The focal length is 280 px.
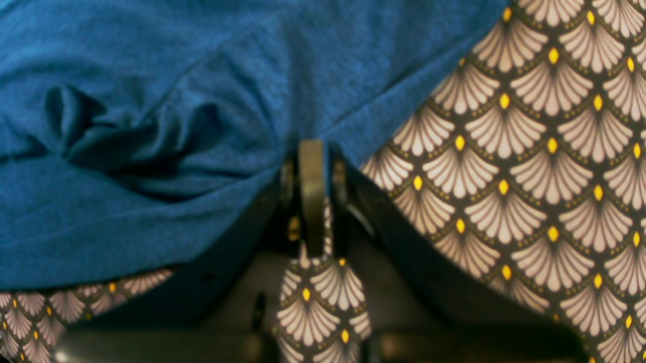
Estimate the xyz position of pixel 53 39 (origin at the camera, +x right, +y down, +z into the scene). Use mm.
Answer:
(-164, -87, 165)

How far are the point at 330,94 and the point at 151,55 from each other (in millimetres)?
108

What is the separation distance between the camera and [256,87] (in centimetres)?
14.5

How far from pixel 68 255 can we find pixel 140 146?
0.079 meters

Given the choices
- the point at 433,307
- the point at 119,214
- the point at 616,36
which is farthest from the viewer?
the point at 119,214

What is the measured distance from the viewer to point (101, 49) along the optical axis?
0.162 metres

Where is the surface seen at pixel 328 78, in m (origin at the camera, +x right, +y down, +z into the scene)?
(0.003, -0.052, 0.140)

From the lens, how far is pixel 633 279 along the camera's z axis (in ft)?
0.397

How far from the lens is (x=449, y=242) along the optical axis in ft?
0.440

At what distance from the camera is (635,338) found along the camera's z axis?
0.396ft

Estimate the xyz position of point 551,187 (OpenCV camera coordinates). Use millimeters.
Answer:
(106, 3, 127)

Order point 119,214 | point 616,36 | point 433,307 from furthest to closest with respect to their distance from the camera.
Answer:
1. point 119,214
2. point 616,36
3. point 433,307

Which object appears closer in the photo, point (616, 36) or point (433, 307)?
point (433, 307)

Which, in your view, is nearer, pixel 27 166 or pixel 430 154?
pixel 430 154

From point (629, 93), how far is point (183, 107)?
21.4cm

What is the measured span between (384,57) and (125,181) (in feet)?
0.511

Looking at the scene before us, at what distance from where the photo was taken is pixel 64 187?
169mm

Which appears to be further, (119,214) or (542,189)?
(119,214)

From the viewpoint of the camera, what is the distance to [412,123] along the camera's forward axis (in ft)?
0.452

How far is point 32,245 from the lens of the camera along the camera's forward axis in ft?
0.556

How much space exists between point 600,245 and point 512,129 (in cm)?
6.5

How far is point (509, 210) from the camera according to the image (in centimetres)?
13.0

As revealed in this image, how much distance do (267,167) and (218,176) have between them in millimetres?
29
